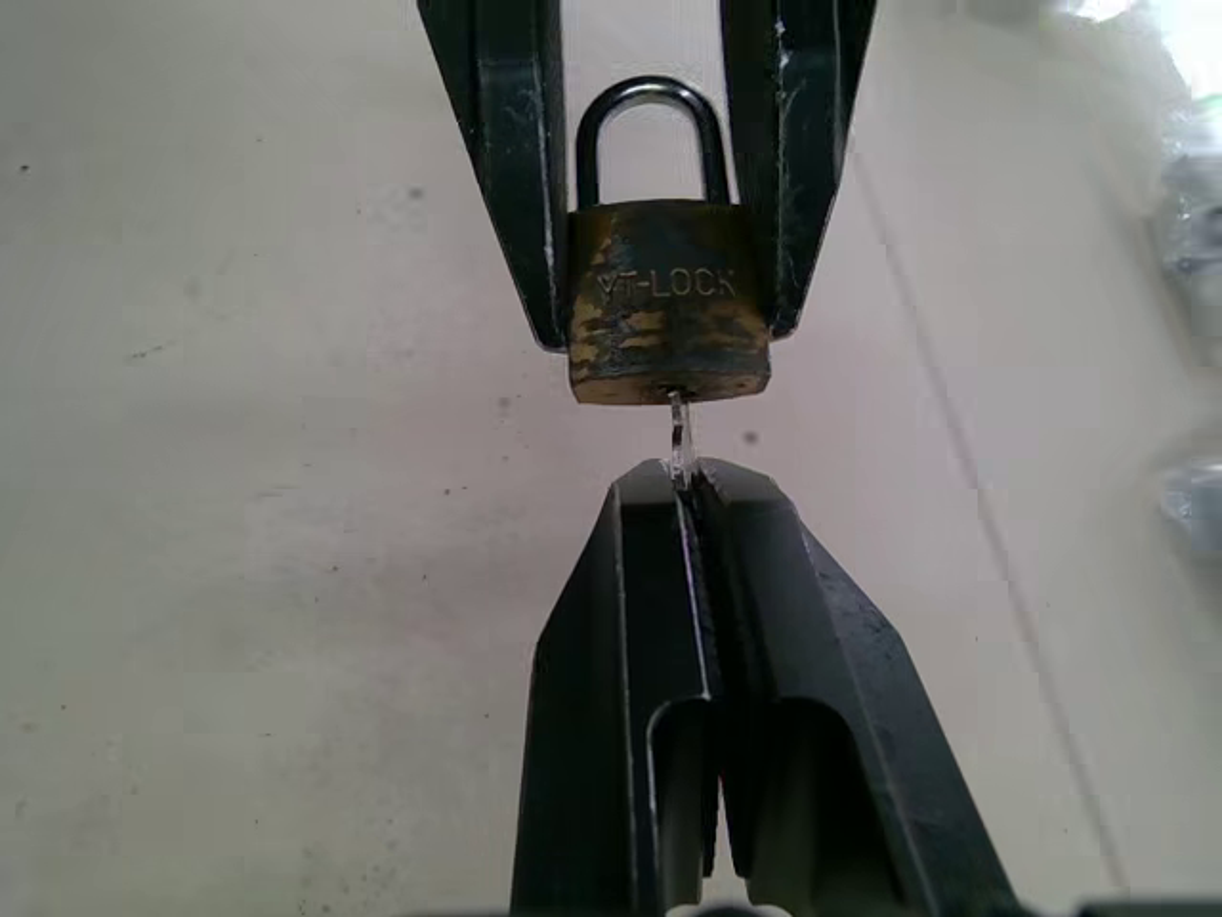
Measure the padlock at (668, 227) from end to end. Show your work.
True span ≈ 4.3 cm
Endpoints: (668, 79), (668, 398)
Apparent span = 398 - 79 = 319 px
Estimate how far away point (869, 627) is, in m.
0.066
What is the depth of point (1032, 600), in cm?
25.0
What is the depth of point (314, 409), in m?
0.175
